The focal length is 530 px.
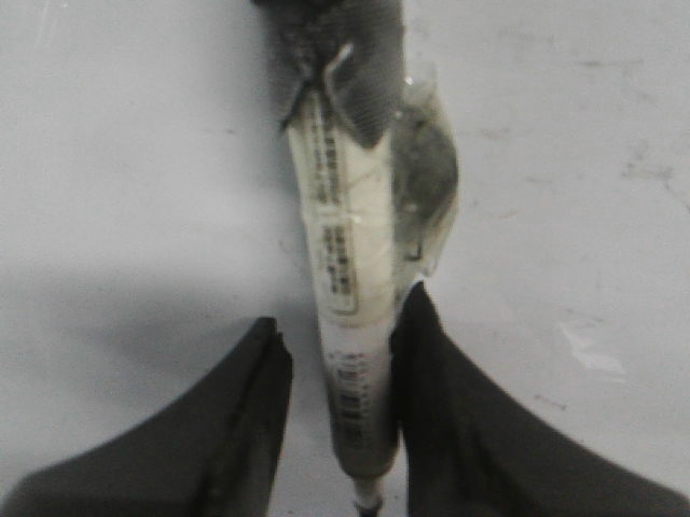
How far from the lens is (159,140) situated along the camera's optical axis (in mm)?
116

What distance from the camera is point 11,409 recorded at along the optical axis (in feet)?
0.544

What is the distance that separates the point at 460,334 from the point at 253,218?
0.054 meters

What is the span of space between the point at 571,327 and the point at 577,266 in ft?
0.049

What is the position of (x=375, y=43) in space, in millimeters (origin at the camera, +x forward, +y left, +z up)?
(74, -4, 27)

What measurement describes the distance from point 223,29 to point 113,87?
0.093ft

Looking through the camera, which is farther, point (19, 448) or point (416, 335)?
point (19, 448)

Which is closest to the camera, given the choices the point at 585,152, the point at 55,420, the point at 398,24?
the point at 398,24

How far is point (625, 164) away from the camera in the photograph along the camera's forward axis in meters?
0.099

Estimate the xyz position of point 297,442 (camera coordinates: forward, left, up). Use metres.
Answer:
(0.147, 0.014, -0.058)

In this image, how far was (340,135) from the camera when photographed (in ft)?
0.256

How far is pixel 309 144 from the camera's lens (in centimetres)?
8.0

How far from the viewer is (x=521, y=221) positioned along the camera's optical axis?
0.108 m

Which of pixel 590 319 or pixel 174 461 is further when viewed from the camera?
pixel 590 319

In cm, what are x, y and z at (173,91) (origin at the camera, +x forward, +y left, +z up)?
(11.0, 3.6, 3.0)

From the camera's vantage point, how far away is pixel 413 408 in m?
0.101

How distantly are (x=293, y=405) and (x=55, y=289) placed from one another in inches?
2.75

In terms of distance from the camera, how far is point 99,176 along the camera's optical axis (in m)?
0.122

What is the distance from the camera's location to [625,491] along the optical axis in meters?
0.060

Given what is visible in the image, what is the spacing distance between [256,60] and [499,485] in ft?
0.276

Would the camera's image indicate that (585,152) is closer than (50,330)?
Yes

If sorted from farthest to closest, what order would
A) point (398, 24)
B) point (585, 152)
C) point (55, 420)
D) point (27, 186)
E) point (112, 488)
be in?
point (55, 420), point (27, 186), point (585, 152), point (398, 24), point (112, 488)

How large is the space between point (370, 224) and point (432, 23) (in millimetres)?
39
